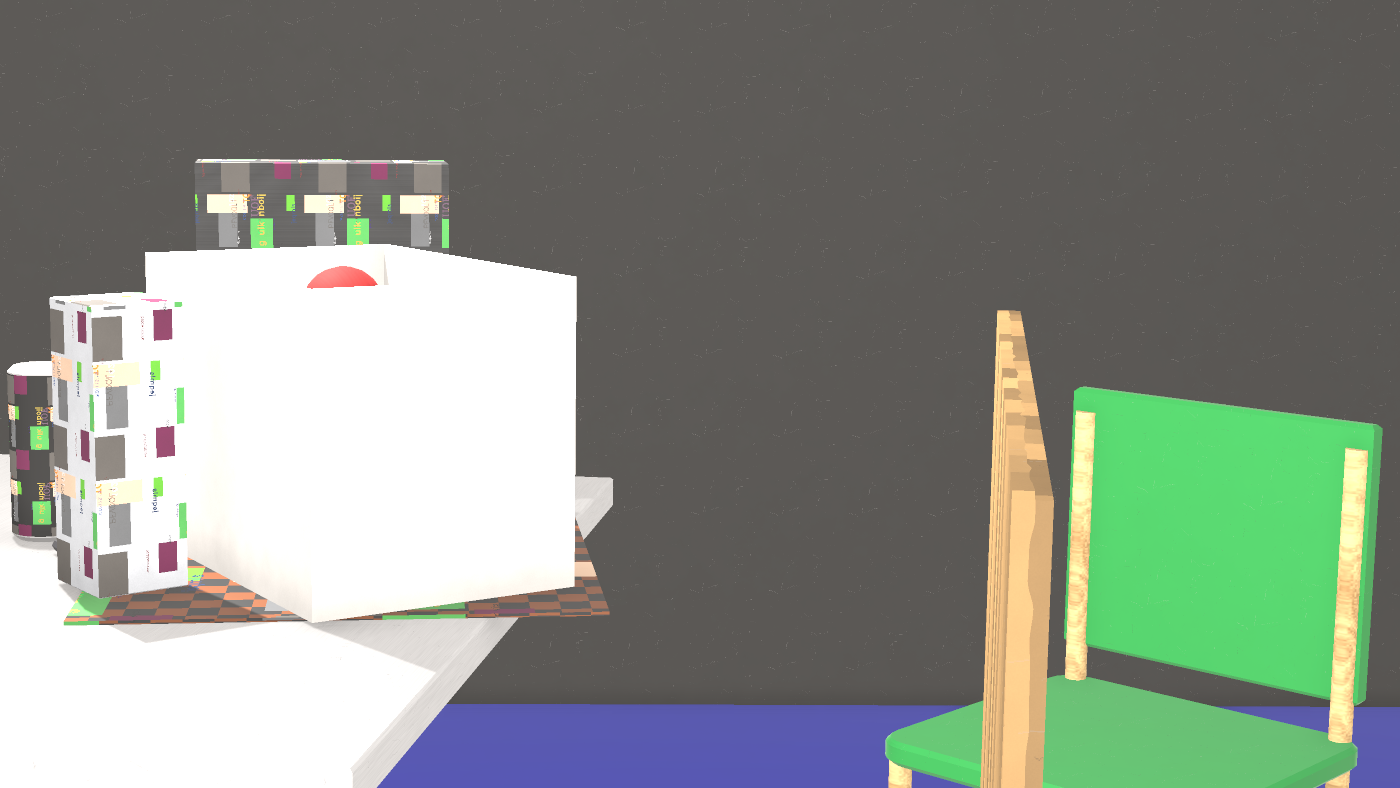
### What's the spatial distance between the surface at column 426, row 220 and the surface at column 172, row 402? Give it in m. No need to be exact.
0.4 m

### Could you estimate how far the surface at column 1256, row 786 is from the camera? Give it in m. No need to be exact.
2.5 m

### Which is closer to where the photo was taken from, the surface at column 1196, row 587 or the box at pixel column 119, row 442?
the box at pixel column 119, row 442

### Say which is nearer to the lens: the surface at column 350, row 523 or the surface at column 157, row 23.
the surface at column 350, row 523

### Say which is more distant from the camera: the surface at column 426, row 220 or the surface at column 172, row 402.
the surface at column 426, row 220

